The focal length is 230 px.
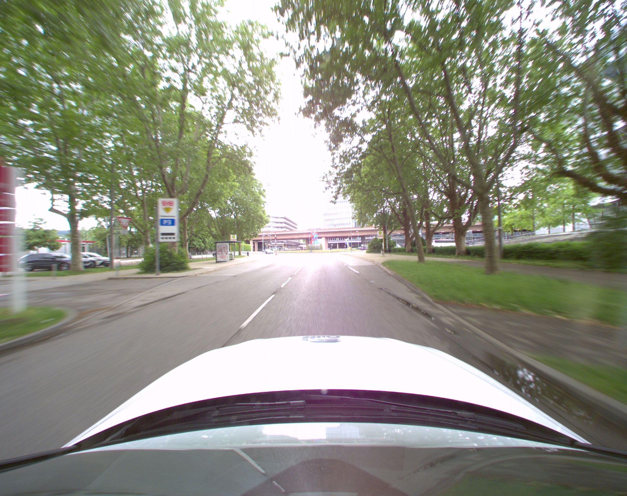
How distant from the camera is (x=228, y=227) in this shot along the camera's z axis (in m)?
44.0

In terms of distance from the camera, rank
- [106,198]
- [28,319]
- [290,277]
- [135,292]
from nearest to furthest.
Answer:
[28,319] < [135,292] < [290,277] < [106,198]

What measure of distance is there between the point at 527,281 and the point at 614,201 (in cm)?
968

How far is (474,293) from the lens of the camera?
20.3ft

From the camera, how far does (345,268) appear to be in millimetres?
17682

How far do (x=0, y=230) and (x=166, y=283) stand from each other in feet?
20.5

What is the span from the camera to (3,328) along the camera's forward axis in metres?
4.67

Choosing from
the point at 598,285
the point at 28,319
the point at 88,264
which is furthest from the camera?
the point at 88,264

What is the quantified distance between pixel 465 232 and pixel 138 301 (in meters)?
26.6

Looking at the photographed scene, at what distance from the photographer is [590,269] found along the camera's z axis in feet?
37.5

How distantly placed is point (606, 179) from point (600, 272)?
5426mm

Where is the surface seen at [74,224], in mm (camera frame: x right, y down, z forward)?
(-17840, -1588, 17225)

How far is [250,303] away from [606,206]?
1676 centimetres

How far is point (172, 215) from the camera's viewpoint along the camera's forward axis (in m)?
14.7

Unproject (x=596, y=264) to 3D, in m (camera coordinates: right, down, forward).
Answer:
(13.72, 0.88, 11.54)

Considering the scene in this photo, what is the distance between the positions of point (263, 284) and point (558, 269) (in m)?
14.9

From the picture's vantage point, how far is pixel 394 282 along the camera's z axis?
10217 mm

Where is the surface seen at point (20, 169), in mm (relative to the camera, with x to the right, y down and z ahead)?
(-7526, -1915, 5938)

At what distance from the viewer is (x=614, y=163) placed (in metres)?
11.7

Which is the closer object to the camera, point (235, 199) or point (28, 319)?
point (28, 319)

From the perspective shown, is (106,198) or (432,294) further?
(106,198)

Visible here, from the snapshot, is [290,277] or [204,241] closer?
[290,277]

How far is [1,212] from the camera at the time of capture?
227 inches
